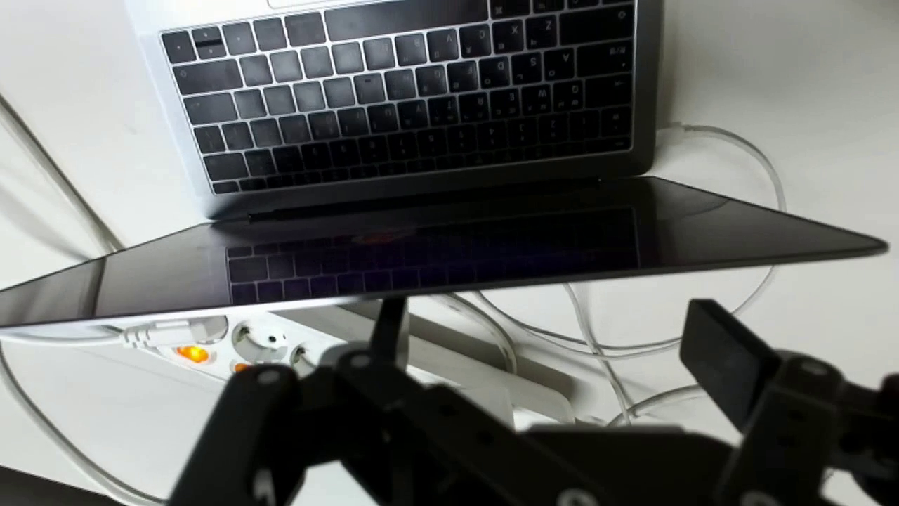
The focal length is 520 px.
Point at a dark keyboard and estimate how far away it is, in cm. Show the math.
Position in the image: (407, 86)
Edge pixels: (185, 111), (633, 62)
Size in pixels = √((633 - 185)² + (111 - 62)²) = 451 px
Physical size ≈ 28.0 cm
Distance = focal length · physical size / size in pixels = 520 · 28.0 / 451 = 32.3 cm
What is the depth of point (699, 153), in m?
0.332
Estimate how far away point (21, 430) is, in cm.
47.7
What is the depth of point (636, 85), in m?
0.308
